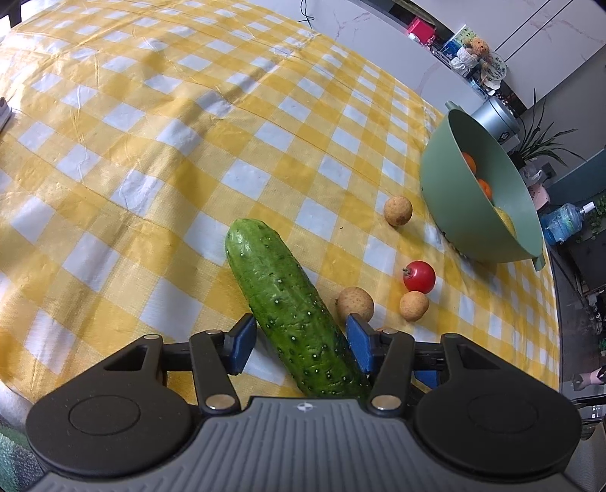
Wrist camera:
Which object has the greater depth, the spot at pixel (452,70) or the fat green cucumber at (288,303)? the spot at pixel (452,70)
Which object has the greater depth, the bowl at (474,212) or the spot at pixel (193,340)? the bowl at (474,212)
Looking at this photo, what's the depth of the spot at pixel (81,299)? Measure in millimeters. It's about 125 mm away.
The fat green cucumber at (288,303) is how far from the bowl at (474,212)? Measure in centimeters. It comes to 19.2 cm.
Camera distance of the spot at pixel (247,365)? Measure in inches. Approximately 6.2 in.
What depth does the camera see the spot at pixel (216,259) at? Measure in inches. The depth is 6.8 in.
